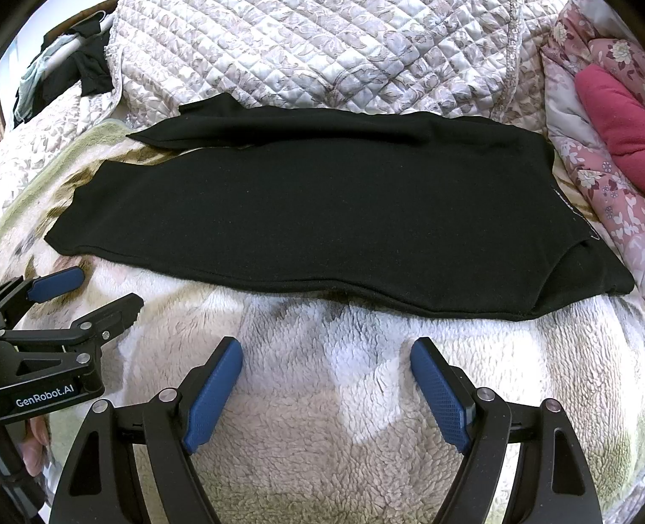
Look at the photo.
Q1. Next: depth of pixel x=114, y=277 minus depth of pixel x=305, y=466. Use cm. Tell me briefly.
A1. From the viewpoint, pixel x=114, y=277 is farther than pixel x=305, y=466 by approximately 6.6 cm.

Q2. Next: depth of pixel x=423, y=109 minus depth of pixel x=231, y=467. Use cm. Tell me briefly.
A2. From the viewpoint, pixel x=423, y=109 is farther than pixel x=231, y=467 by approximately 26.5 cm.

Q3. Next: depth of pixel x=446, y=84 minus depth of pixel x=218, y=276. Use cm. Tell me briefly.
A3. From the viewpoint, pixel x=446, y=84 is farther than pixel x=218, y=276 by approximately 17.1 cm.

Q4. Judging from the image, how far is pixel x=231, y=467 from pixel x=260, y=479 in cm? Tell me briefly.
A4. From pixel x=231, y=467 to pixel x=260, y=479 it is 1.3 cm.

